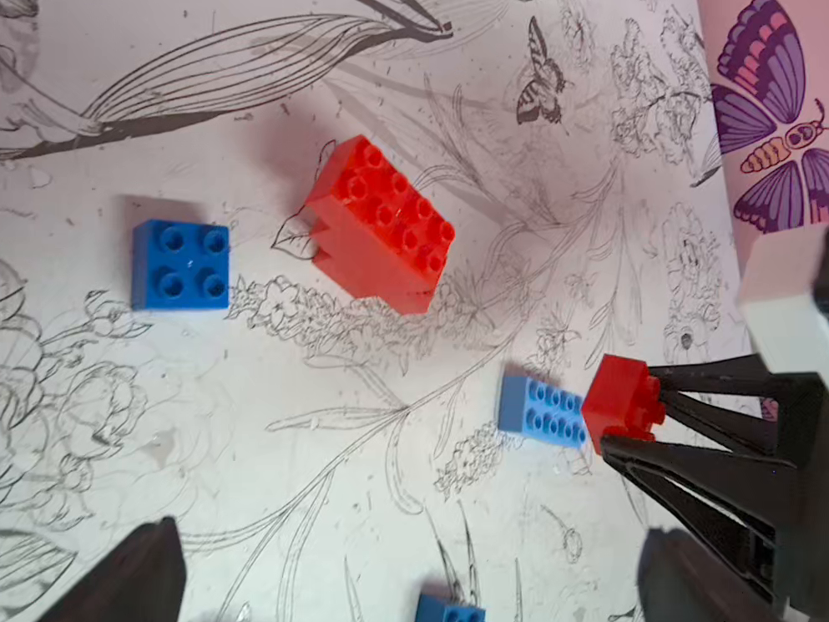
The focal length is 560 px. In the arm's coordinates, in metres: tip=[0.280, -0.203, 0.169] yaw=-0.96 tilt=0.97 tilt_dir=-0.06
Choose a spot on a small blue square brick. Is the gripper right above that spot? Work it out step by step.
Small blue square brick: at (179, 266)
Spot straight below the gripper: (129, 465)
Error right in the image: about 0.004 m
Error up in the image: about 0.068 m
Image right, in the arm's axes = (cos(yaw), sin(yaw)) = (cos(-0.96), sin(-0.96)) = (0.574, -0.819)
Image up, in the arm's axes = (-sin(yaw), cos(yaw)) = (0.819, 0.574)
Move = error right * image right + error up * image up = 0.004 * (0.574, -0.819) + 0.068 * (0.819, 0.574) = (0.058, 0.036) m
Goal = tip + move = (0.280, -0.203) + (0.058, 0.036) = (0.338, -0.167) m
Distance to move = sqrt(0.058^2 + 0.036^2) = 0.068 m
Lined up (within 0.02 m)? 0.068 >= 0.02, so no
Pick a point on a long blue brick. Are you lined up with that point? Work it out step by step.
Long blue brick: at (538, 410)
Spot straight below the gripper: (129, 465)
Error right in the image: about 0.228 m
Error up in the image: about 0.013 m
Image right, in the arm's axes = (cos(yaw), sin(yaw)) = (cos(-0.96), sin(-0.96)) = (0.574, -0.819)
Image up, in the arm's axes = (-sin(yaw), cos(yaw)) = (0.819, 0.574)
Move = error right * image right + error up * image up = 0.228 * (0.574, -0.819) + 0.013 * (0.819, 0.574) = (0.142, -0.179) m
Goal = tip + move = (0.280, -0.203) + (0.142, -0.179) = (0.422, -0.382) m
Distance to move = sqrt(0.142^2 + (-0.179)^2) = 0.228 m
Lined up (within 0.02 m)? 0.228 >= 0.02, so no
